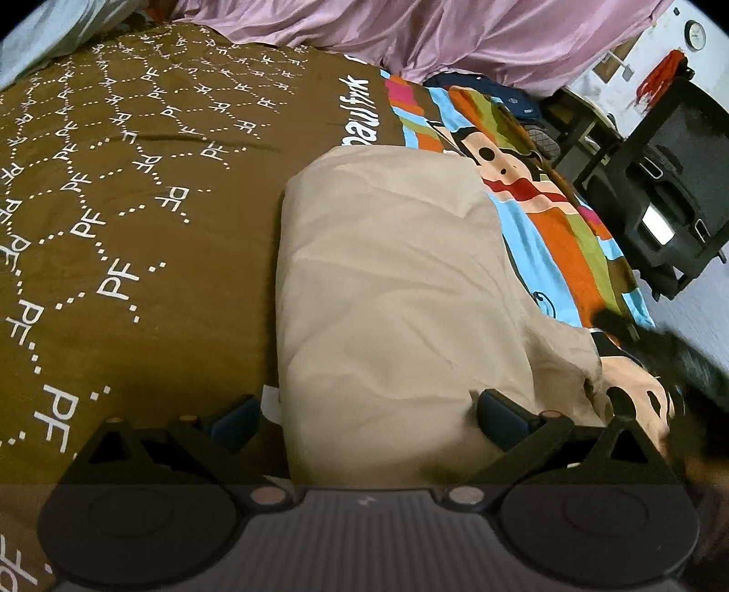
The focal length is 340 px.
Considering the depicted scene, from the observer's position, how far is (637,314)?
459 mm

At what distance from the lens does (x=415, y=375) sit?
144 mm

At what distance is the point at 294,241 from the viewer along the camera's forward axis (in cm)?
19.0

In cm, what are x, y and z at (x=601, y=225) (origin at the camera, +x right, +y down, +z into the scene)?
(48.1, -18.7, 55.7)

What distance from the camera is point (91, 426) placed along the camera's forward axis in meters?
0.121

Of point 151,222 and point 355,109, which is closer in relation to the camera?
point 151,222

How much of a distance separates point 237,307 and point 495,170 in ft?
2.056

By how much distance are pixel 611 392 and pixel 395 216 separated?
0.296 m

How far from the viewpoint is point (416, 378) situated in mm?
143

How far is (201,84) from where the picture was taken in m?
0.383

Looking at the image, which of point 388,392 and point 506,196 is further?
point 506,196

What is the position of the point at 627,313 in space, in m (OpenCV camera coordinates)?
(0.433, -0.005, 0.443)

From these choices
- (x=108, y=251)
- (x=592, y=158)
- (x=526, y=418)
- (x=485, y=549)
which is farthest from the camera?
(x=592, y=158)

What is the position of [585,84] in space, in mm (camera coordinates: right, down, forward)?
(1020, -1091, 1051)

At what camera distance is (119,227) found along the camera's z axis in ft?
0.651

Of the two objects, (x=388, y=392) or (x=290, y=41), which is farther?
(x=290, y=41)

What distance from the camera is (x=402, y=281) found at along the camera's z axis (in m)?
0.174

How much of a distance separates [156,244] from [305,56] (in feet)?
2.333

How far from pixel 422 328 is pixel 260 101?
453 mm

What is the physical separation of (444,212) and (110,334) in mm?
230

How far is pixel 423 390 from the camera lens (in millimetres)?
140

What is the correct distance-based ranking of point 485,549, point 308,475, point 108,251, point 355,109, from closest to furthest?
point 485,549, point 308,475, point 108,251, point 355,109
